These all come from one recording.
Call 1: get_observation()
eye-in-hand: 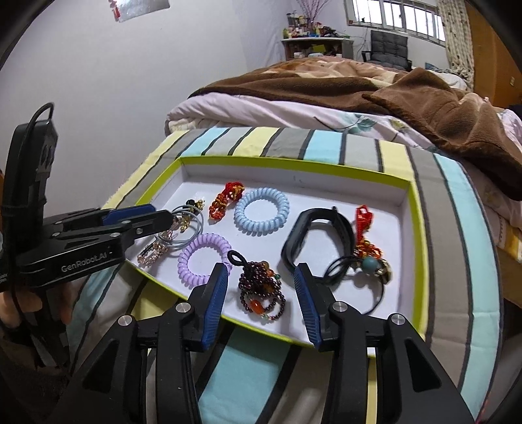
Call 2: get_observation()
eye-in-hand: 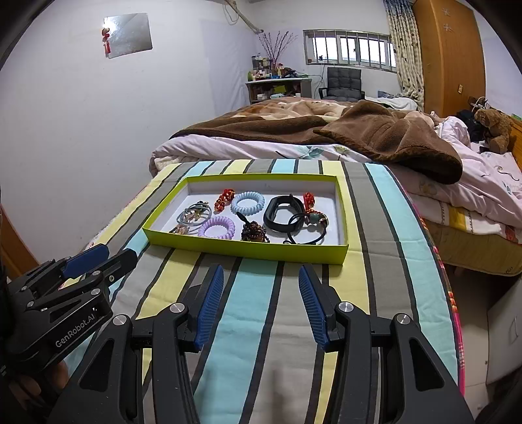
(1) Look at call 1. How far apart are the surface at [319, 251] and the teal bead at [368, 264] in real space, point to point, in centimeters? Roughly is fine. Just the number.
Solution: 4
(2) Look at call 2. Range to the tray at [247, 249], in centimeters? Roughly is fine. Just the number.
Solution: 23
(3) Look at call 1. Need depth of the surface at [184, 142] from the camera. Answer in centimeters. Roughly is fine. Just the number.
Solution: 35
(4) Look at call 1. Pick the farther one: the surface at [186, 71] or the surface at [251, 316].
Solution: surface at [186, 71]
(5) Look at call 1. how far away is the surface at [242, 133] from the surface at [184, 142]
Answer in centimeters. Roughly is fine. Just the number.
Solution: 12
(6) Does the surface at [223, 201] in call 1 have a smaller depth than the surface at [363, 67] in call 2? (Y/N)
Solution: Y.
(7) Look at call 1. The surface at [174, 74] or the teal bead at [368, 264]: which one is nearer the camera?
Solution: teal bead at [368, 264]
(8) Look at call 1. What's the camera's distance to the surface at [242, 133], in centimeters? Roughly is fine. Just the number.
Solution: 32
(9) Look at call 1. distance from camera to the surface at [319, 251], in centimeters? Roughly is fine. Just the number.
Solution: 16
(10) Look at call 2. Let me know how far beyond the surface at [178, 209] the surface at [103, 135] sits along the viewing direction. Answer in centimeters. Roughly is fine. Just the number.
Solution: 58
